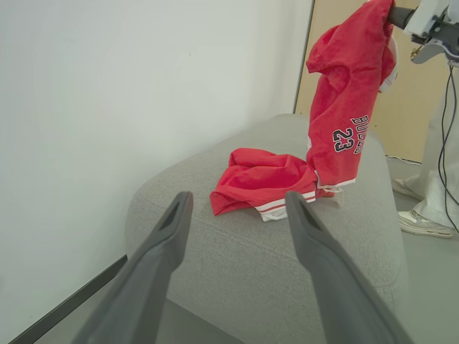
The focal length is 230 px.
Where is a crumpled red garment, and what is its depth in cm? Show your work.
Location: (263, 178)
Opposite edges: (267, 220), (274, 153)
Apparent size = √((274 − 267)² + (220 − 153)²) = 67 px
True size ≈ 11.7 cm
Distance from the camera = focal length × true size ÷ apparent size = 230 × 11.7 ÷ 67 = 40.2 cm
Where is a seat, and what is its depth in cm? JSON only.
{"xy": [234, 258], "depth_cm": 38.0}
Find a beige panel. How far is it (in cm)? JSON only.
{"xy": [409, 105], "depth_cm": 139.1}
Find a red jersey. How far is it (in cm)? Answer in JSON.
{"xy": [344, 96], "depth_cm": 30.8}
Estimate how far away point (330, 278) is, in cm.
7.0
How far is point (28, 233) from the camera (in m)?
0.424
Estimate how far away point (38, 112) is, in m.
0.384
